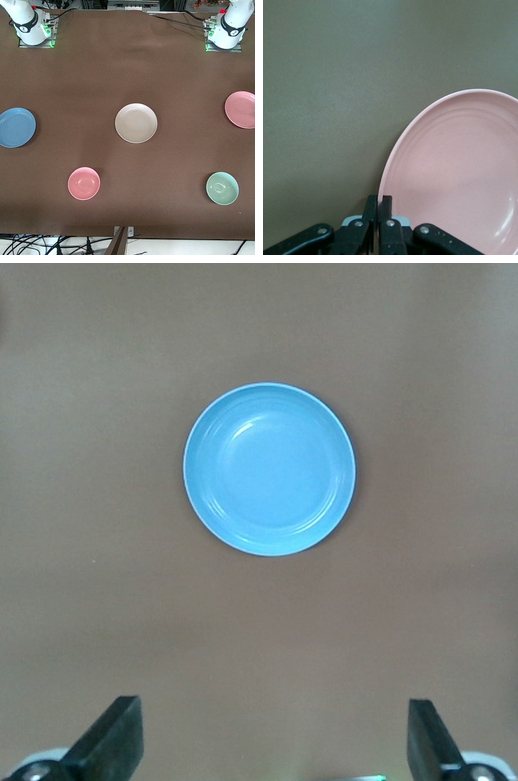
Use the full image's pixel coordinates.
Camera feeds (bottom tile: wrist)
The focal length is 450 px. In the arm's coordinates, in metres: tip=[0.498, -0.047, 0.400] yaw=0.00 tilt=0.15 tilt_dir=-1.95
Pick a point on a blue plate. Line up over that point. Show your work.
Blue plate: pixel (270, 470)
Going straight down, the gripper lands at: (315, 511)
Offset right in the image ≈ -0.053 m
Offset up in the image ≈ 0.049 m
Image right, in the arm's axes = (cos(yaw), sin(yaw)) = (cos(0.00), sin(0.00)) = (1.000, 0.000)
Image up, in the arm's axes = (-sin(yaw), cos(yaw)) = (0.000, 1.000)
Move = offset right * image right + offset up * image up = -0.053 * (1.000, 0.000) + 0.049 * (0.000, 1.000) = (-0.053, 0.049) m
Goal = tip + move = (0.498, -0.047) + (-0.053, 0.049) = (0.445, 0.002) m
Length of the move = sqrt((-0.053)^2 + 0.049^2) = 0.072 m
Lined up already (within 0.02 m)? 0.072 >= 0.02, so no
